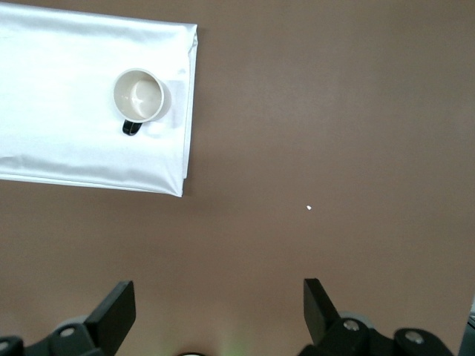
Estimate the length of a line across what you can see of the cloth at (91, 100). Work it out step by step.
True size ≈ 34.7 cm
Opposite edges: (84, 185), (100, 15)
Apparent size = √((100 − 84)² + (185 − 15)²) = 171 px
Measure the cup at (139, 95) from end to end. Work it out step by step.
True size ≈ 10.5 cm
Opposite edges: (132, 69), (146, 121)
Apparent size = √((146 − 132)² + (121 − 69)²) = 54 px
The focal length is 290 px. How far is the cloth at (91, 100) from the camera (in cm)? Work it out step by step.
Depth = focal length × true size ÷ apparent size = 290 × 34.7 ÷ 171 = 58.8 cm
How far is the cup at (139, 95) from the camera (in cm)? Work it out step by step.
Depth = focal length × true size ÷ apparent size = 290 × 10.5 ÷ 54 = 56.4 cm
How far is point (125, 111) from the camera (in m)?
0.553
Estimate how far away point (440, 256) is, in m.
0.671
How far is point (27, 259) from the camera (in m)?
0.660
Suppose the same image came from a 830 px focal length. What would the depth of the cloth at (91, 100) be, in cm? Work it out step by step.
Depth = focal length × true size ÷ apparent size = 830 × 34.7 ÷ 171 = 168.4 cm
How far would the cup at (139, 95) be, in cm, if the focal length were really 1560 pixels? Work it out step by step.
Depth = focal length × true size ÷ apparent size = 1560 × 10.5 ÷ 54 = 303.3 cm
